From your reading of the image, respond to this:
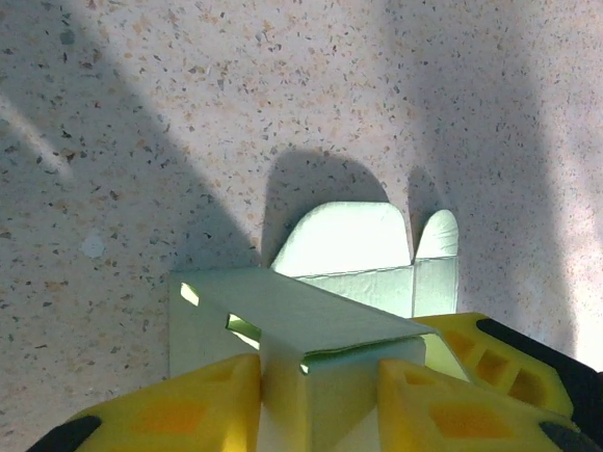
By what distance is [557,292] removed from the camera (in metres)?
0.346

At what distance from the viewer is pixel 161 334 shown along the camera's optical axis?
0.539ft

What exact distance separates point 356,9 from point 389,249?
12.5 cm

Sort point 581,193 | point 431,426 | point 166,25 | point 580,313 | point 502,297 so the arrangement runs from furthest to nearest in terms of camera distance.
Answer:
point 580,313
point 581,193
point 502,297
point 166,25
point 431,426

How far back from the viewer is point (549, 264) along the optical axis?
1.091ft

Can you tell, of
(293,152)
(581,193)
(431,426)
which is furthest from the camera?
(581,193)

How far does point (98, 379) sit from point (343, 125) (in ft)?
0.506

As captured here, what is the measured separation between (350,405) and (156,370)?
4.21 inches

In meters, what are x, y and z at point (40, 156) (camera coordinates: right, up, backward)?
(-0.087, 0.023, -0.136)

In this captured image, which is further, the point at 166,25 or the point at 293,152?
the point at 293,152

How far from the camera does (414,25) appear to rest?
0.221m

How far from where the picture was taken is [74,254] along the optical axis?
14.5 centimetres

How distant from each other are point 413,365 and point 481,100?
23.0cm

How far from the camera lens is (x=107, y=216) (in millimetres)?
149

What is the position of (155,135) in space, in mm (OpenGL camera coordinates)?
(-56, 34, -155)

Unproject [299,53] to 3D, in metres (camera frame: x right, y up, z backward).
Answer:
(-0.001, 0.079, -0.185)

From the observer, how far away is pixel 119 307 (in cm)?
15.5

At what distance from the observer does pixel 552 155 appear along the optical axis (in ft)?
1.040

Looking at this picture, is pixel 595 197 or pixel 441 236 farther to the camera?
pixel 595 197

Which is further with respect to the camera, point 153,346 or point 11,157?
point 153,346

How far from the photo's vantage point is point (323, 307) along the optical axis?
0.382 feet

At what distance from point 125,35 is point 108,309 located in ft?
0.328

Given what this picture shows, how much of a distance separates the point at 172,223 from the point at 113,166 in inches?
1.18
